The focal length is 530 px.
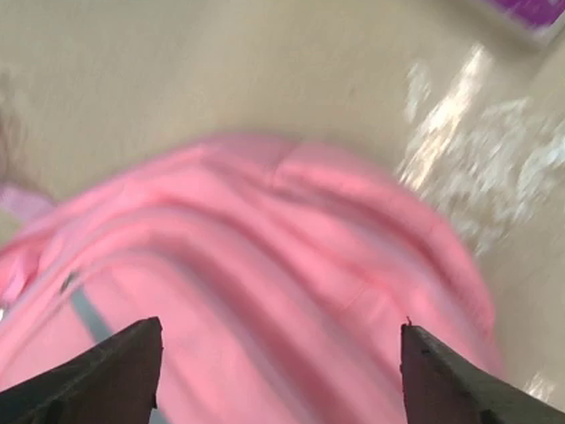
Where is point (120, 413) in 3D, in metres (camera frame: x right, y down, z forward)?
(-0.033, 0.041, 0.107)

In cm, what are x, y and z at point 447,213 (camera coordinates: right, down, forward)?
(9.3, 0.1, 29.3)

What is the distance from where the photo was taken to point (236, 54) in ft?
1.10

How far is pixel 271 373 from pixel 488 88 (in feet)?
0.63

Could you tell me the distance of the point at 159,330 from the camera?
0.449ft

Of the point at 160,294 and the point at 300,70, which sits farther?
the point at 300,70

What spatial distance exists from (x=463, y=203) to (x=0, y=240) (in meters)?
0.33

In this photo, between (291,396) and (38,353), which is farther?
(38,353)

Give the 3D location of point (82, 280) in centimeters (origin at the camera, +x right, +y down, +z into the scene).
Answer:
(-10.3, 3.5, 27.2)

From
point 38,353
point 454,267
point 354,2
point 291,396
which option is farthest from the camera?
point 354,2

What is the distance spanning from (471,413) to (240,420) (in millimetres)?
165

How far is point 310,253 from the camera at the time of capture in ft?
0.81

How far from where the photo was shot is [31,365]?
274 mm

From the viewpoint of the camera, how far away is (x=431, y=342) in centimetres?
11.6

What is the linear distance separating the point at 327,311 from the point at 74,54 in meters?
0.26

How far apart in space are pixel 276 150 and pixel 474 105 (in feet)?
0.37

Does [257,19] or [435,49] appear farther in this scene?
[257,19]

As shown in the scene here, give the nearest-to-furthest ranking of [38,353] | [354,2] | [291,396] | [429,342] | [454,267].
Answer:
[429,342] < [291,396] < [454,267] < [38,353] < [354,2]

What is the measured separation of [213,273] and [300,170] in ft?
0.22

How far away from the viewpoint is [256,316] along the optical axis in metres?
0.24

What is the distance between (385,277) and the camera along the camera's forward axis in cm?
23.8

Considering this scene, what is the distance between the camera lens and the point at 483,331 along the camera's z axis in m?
0.24

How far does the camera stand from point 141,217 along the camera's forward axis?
0.29 m
